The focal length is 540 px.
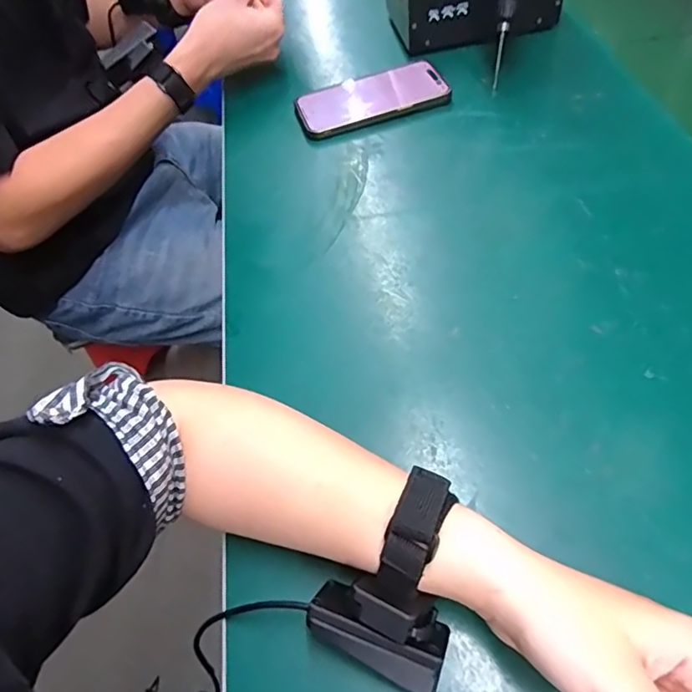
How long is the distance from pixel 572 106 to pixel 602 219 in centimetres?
17.6

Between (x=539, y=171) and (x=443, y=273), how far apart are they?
0.500 ft

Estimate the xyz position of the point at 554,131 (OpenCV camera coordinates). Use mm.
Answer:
(205, -211, 530)

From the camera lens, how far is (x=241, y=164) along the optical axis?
21.86 inches

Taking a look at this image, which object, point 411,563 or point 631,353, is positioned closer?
point 411,563

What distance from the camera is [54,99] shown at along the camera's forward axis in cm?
73.2

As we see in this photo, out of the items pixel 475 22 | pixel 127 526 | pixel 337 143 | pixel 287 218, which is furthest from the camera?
pixel 475 22

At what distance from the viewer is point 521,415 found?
1.173 feet

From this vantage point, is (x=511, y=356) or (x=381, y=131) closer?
(x=511, y=356)

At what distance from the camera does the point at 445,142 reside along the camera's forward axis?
542 millimetres

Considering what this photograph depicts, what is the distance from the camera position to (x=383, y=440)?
0.369m

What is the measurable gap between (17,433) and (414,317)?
27.3cm

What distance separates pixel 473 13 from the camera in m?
0.613

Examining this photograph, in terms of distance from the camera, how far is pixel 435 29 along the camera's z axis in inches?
24.45

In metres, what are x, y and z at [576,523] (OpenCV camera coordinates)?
(0.135, 0.104, 0.316)

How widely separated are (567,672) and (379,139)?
486 millimetres

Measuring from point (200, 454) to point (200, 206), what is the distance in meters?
0.566

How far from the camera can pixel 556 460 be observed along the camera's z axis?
1.109 feet

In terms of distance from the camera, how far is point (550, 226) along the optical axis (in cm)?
45.0

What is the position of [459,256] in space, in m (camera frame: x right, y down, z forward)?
(0.094, -0.074, 0.446)

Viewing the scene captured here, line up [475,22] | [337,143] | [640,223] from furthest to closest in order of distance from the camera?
[475,22] > [337,143] > [640,223]

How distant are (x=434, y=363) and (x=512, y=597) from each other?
180 millimetres

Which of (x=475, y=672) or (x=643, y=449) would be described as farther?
(x=643, y=449)
